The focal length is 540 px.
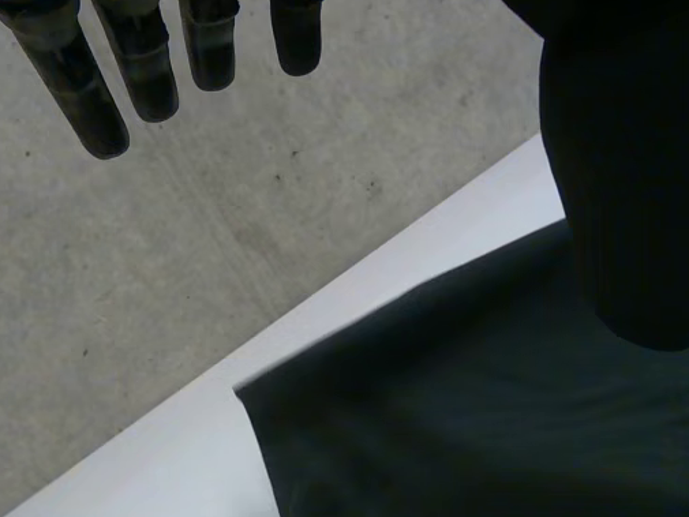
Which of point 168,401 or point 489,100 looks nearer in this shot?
point 168,401

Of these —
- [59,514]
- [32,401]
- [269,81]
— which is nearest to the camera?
[59,514]

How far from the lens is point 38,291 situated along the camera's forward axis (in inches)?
22.50

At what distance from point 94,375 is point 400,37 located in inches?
23.68

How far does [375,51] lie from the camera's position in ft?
2.462

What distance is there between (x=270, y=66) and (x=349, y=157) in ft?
0.511

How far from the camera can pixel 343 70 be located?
729mm

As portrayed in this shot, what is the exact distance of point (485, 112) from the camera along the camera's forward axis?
0.828m

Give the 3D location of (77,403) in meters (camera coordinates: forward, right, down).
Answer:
(0.586, -0.305, 0.165)

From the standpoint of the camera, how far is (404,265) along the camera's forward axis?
597mm

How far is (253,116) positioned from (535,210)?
1.178 feet

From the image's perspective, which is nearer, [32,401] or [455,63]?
[32,401]

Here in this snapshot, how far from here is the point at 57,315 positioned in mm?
579

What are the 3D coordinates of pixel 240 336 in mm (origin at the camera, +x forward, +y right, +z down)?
(667, -131, 98)

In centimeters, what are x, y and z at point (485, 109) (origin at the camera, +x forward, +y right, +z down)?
(82.8, 21.1, -22.4)

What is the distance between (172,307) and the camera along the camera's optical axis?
24.92 inches

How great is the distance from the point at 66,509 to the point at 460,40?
30.65 inches

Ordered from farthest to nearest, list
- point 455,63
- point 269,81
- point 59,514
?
1. point 455,63
2. point 269,81
3. point 59,514

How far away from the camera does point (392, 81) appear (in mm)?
761

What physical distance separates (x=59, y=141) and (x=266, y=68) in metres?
0.265

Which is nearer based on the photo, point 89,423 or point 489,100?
point 89,423

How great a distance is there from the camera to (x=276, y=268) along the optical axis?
68.9 cm

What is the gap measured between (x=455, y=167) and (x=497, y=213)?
23.3 cm
